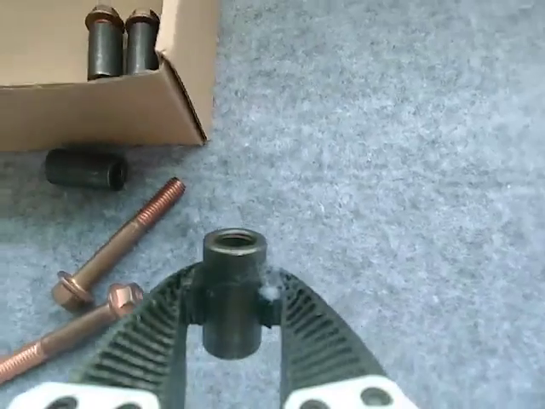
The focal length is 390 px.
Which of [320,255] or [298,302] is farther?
[320,255]

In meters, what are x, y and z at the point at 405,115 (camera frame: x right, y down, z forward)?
(0.070, -0.042, 0.197)

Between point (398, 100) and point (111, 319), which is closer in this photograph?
point (111, 319)

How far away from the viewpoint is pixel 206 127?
19.4 cm

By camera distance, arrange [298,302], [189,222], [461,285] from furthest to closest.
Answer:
[189,222]
[461,285]
[298,302]

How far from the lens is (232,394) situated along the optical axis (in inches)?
6.29

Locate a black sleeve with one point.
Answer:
(232, 247)

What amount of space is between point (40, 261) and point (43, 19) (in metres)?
0.158

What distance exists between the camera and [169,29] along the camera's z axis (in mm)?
143

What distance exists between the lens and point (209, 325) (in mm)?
112

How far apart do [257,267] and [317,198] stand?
84 mm

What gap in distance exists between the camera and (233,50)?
0.222 m

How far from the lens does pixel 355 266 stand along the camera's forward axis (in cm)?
17.3

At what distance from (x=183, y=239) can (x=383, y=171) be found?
10.2 centimetres

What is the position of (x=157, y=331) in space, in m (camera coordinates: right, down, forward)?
(-0.026, 0.032, 0.092)

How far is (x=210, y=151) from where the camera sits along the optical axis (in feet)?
0.656

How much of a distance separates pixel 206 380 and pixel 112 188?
0.325 feet

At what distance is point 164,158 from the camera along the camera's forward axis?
0.201 meters
